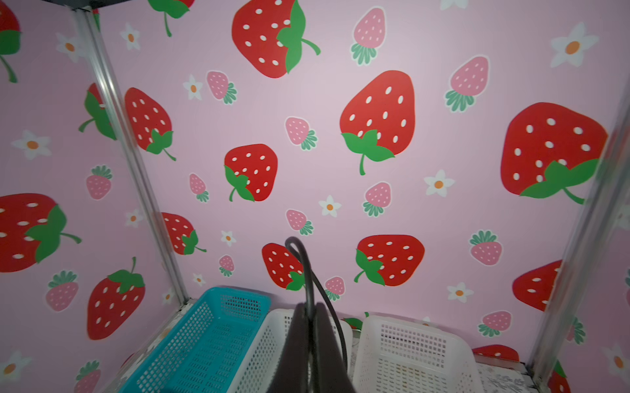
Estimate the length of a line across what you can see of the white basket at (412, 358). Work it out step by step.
Physical size ≈ 27.5 cm
Edges: (357, 354), (472, 354)
Size in pixels = 472 − 357 = 115 px
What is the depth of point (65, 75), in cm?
57.7
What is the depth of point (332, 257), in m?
0.68
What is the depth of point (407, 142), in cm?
51.3
